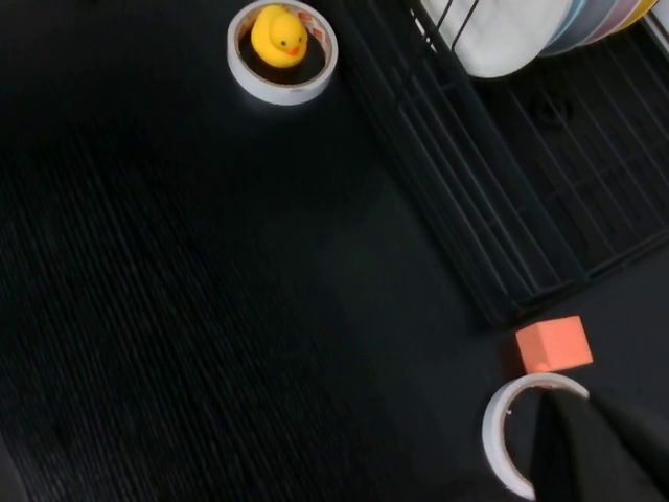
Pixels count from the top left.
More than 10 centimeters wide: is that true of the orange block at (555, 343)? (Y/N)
N

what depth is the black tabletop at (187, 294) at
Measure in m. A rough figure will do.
Approximately 0.48 meters

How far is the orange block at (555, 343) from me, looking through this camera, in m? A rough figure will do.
Approximately 0.49 meters

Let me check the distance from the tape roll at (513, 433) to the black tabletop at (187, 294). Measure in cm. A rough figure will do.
Approximately 27 centimeters

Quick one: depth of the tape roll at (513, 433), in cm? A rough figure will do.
Approximately 49 centimeters

